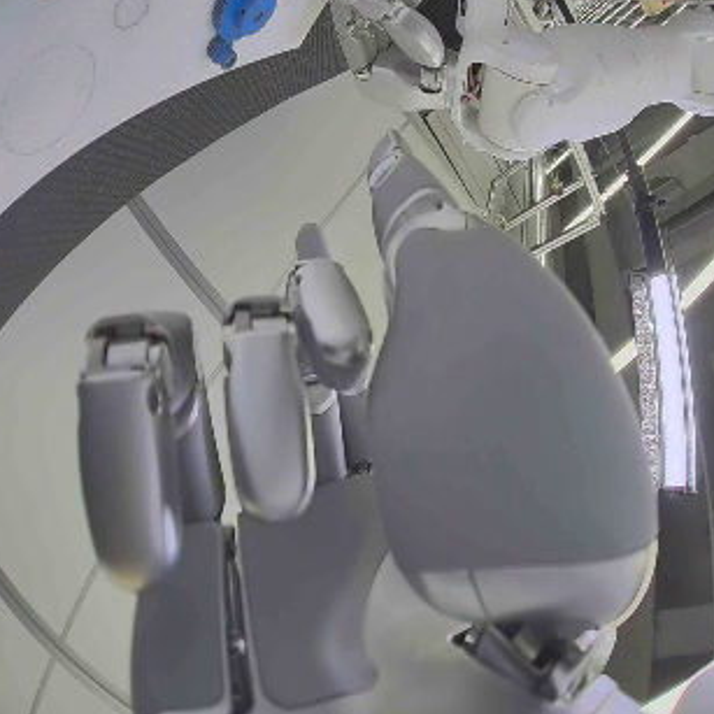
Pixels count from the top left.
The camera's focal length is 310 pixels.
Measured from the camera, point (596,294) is 237 cm away.
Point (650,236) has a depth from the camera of 49 cm.
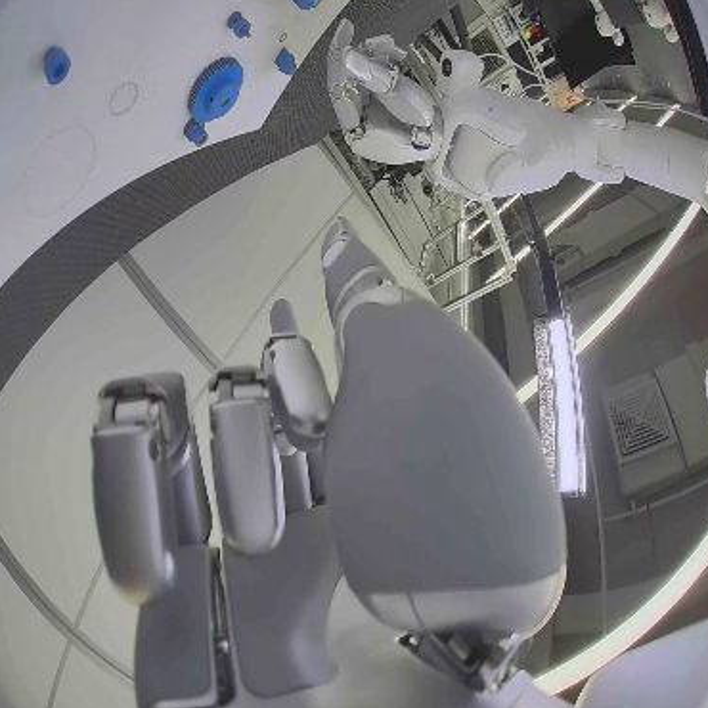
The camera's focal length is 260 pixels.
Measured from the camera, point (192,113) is 18 cm away.
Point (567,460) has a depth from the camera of 47 cm.
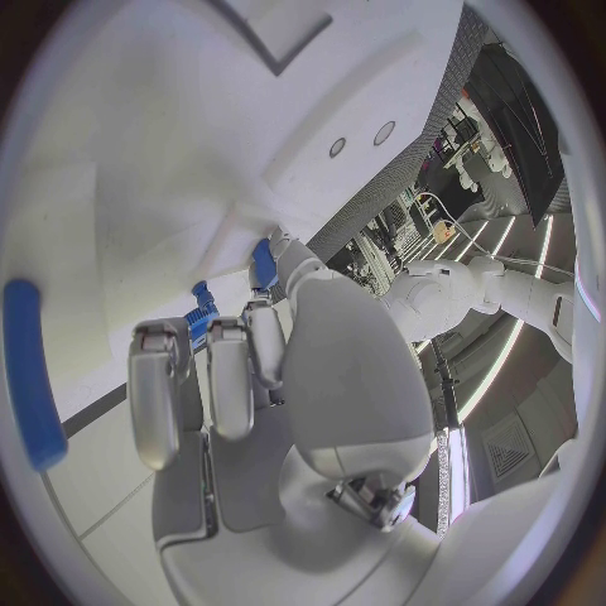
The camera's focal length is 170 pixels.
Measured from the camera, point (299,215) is 15 cm away.
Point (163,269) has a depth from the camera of 8 cm.
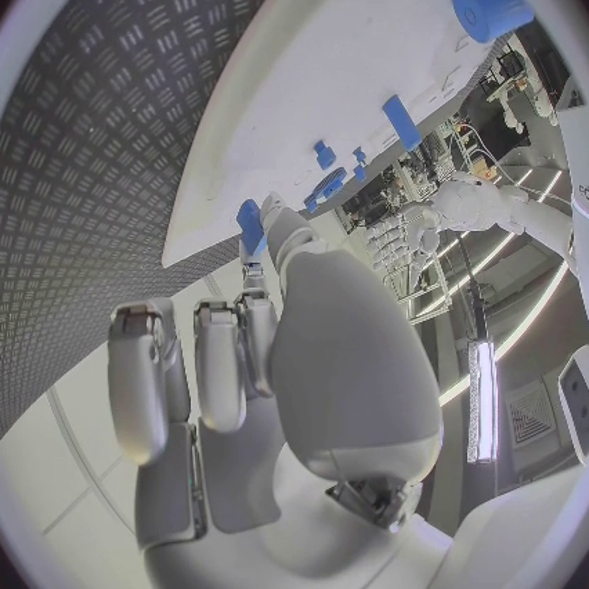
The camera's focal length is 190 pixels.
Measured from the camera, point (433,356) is 240 cm away.
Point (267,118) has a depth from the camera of 7 cm.
